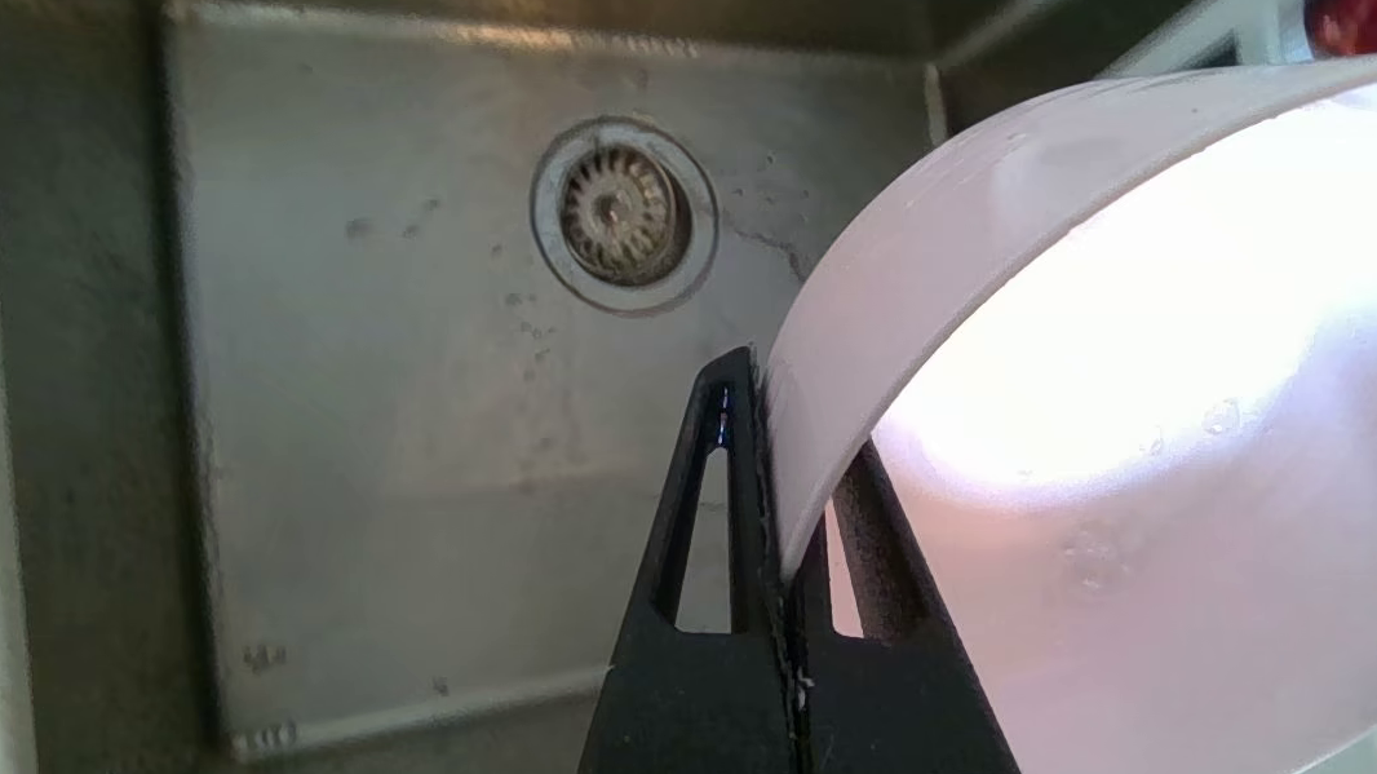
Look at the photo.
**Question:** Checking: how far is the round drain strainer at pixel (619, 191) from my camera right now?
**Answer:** about 51 cm

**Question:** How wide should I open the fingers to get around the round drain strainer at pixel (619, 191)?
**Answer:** about 12 cm

